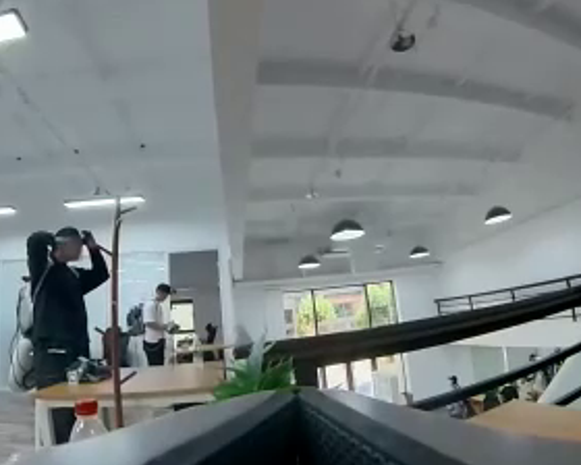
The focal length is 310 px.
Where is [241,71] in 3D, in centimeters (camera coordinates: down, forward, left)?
(-72.4, 131.7, 22.0)

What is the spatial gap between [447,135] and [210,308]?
4.670 meters

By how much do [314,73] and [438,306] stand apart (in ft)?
17.436

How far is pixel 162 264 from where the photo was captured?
4.790 metres

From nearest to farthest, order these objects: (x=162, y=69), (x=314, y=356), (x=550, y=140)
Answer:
1. (x=314, y=356)
2. (x=162, y=69)
3. (x=550, y=140)

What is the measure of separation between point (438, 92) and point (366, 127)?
3.578ft

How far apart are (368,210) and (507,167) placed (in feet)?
9.953

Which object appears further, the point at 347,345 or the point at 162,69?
the point at 162,69

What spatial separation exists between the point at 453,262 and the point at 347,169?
3.373m

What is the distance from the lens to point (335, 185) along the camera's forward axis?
5.462 m

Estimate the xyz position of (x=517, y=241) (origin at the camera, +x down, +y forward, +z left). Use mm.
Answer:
(164, 5479, -4579)

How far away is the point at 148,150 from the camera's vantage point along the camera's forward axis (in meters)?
4.106

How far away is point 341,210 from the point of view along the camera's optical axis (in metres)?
6.238

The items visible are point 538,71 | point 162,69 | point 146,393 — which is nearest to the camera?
point 146,393

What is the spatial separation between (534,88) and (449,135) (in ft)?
4.819

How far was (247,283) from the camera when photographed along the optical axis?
5.827 meters

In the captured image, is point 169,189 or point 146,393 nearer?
point 146,393

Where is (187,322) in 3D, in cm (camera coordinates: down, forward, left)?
(142.8, 472.4, 163.3)

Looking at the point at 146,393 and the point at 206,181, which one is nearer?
the point at 146,393

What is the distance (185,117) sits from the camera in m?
3.595

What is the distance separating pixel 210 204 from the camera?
5083 millimetres

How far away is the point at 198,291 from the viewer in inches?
191.66

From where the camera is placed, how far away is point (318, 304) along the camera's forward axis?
5.854 m
